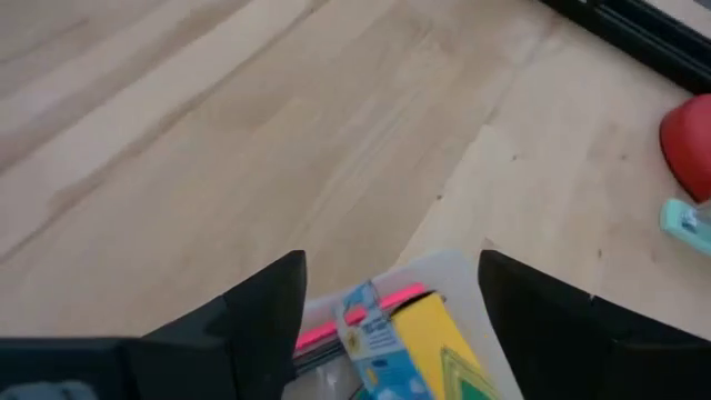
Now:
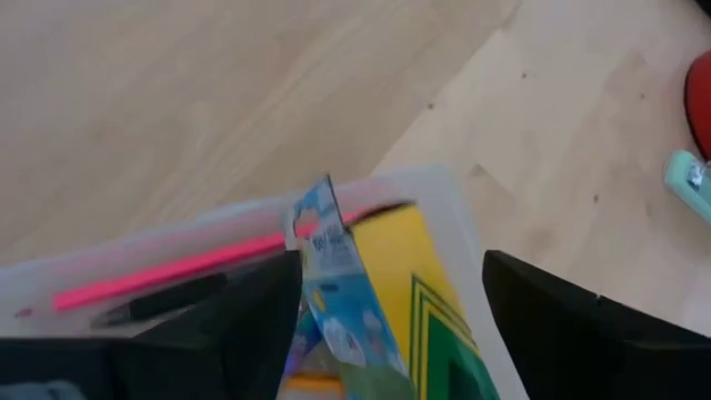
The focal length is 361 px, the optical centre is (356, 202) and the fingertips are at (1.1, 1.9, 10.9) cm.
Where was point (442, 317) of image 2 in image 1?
[471, 380]
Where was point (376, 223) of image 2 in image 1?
[410, 312]
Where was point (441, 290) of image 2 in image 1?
[466, 358]
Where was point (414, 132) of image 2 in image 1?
[429, 220]
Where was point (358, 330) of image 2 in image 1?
[406, 394]
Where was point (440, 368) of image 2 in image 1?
out of view
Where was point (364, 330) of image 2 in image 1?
[411, 394]
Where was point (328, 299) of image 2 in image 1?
[379, 373]
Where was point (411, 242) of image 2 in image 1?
[438, 323]
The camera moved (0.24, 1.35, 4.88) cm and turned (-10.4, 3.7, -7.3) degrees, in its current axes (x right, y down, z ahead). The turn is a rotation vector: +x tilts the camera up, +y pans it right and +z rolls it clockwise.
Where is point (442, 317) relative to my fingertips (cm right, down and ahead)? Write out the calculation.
In image 1: (471, 380)
Lens distortion: small
Without the rotation = (471, 380) rotated by (10.4, -3.7, 7.3) degrees = (421, 313)
Disparity in x = 421 - 442 = -21 px
Pixels from centre = 421 - 356 = 65 px
Depth = (focal length * move right - pixels from centre * move ahead) / disparity = (361 * 0.24 - 65 * 4.88) / (-21) = (86.64 - 317.2) / (-21) = -230.56 / (-21) = 11.0 cm
Right of the camera = (x - centre x) * depth / focal length = (442 - 356) * 11.0 / 361 = 2.6 cm
Down from the camera = (y - centre y) * depth / focal length = (317 - 202) * 11.0 / 361 = 3.5 cm
From the fingertips = (right, down, depth) - fingertips = (2.6, 3.5, 11.0) - (1.1, 1.9, 10.9) = (1.5, 1.6, 0.1) cm
Would the fingertips close on that exact spot? maybe
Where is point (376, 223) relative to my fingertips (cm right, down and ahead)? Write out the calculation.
In image 1: (410, 312)
Lens distortion: small
Without the rotation = (410, 312) rotated by (10.4, -3.7, 7.3) degrees = (375, 247)
Disparity in y = 247 - 223 = 24 px
Pixels from centre = 247 - 202 = 45 px
Depth = (focal length * move down - pixels from centre * move ahead) / disparity = (361 * 1.35 - 45 * 4.88) / 24 = (487.35 - 219.6) / 24 = 267.75 / 24 = 11.2 cm
Right of the camera = (x - centre x) * depth / focal length = (376 - 356) * 11.2 / 361 = 0.6 cm
Down from the camera = (y - centre y) * depth / focal length = (223 - 202) * 11.2 / 361 = 0.7 cm
From the fingertips = (right, down, depth) - fingertips = (0.6, 0.7, 11.2) - (1.1, 1.9, 10.9) = (-0.5, -1.2, 0.3) cm
Would the fingertips close on that exact spot? maybe
